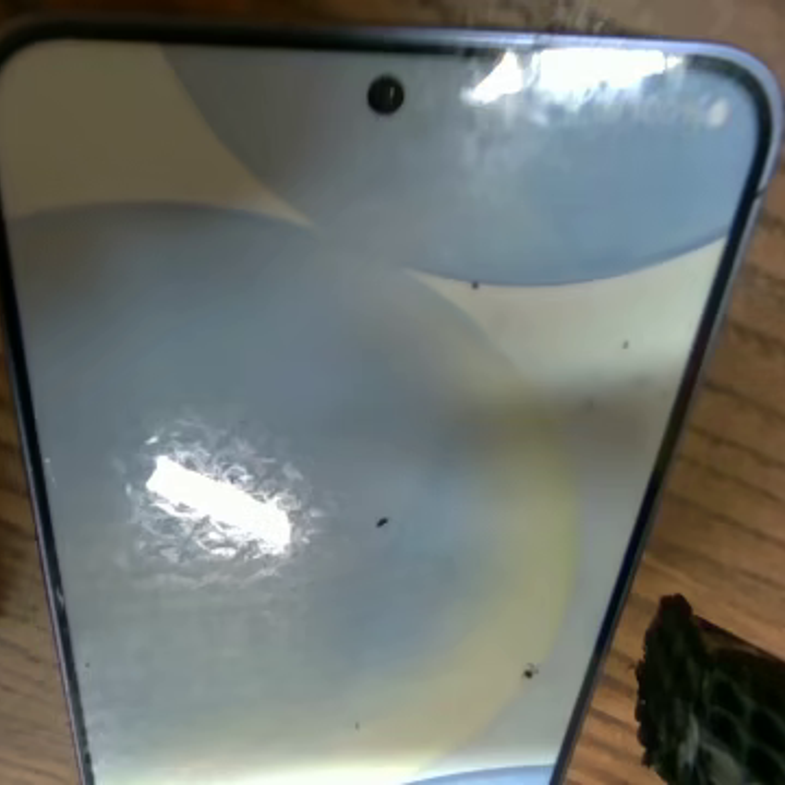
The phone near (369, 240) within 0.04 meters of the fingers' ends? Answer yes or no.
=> no
